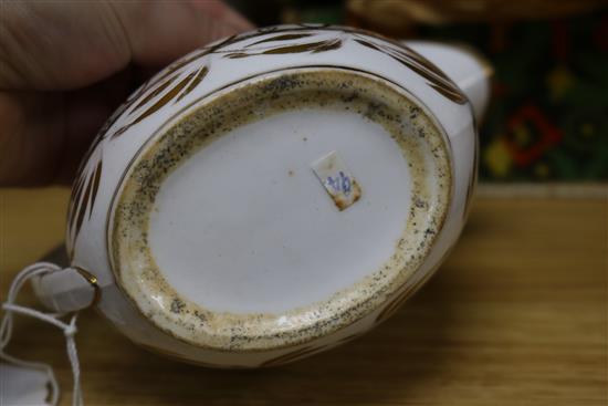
Input: what is distance of point column 436, row 215 to the camera
Give it in cm.
Output: 31.4
Input: Estimate the true distance between the white porcelain vessel at column 274, row 195 and the unglazed foot rim at column 210, row 131. Give it in cm.
Output: 2.8
Input: what is distance of the unglazed foot rim at column 210, row 131 to the camera
Give it in cm.
Output: 29.9
Input: From where this photo was taken, how far away is the small paper label at column 337, row 180, in cm?
Output: 30.9
Input: Camera-to-white porcelain vessel at column 274, row 195 range, in cm?
Output: 30.7
